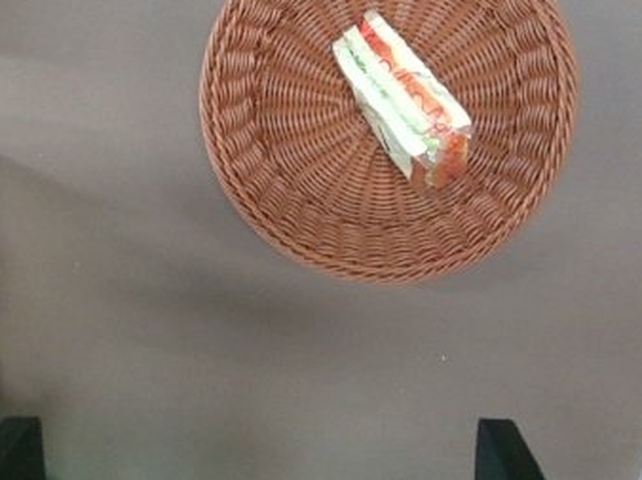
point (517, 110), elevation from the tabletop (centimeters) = 2
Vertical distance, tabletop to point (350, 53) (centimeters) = 4
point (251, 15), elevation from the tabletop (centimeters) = 4
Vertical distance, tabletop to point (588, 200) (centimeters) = 0
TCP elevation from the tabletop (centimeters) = 49
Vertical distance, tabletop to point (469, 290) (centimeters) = 0
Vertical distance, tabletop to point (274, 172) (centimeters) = 2
